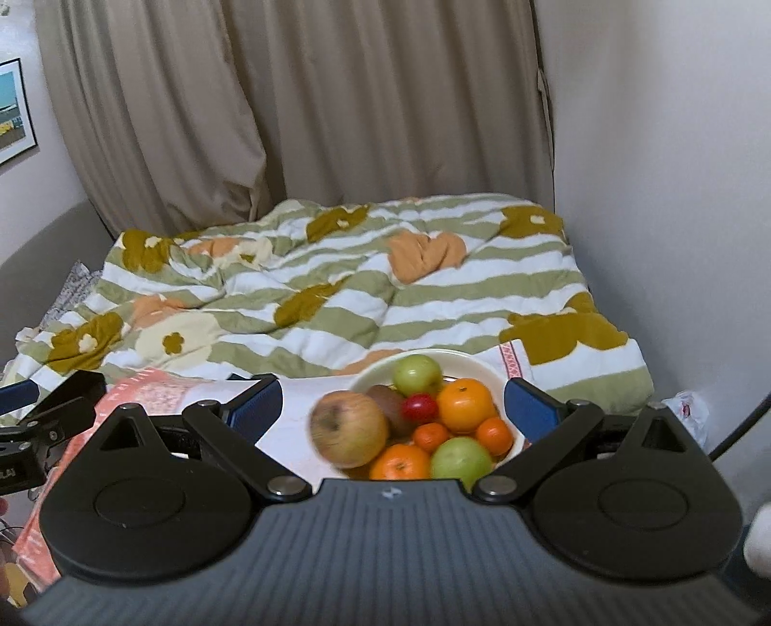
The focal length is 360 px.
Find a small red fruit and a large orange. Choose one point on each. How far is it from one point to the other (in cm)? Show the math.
Small red fruit: pixel (421, 409), depth: about 33.8 cm
Large orange: pixel (464, 403), depth: about 33.3 cm
Offset in the image plane: about 4.1 cm
Depth offset = 33.8 - 33.3 = 0.5 cm
Straight-line distance = sqrt(offset in the image plane^2 + depth offset^2) = sqrt(4.1^2 + 0.5^2) = 4.1 cm
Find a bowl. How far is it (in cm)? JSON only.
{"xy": [456, 364], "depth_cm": 40.6}
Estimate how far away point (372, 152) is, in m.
1.346
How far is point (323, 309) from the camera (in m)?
0.787
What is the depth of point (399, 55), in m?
1.079
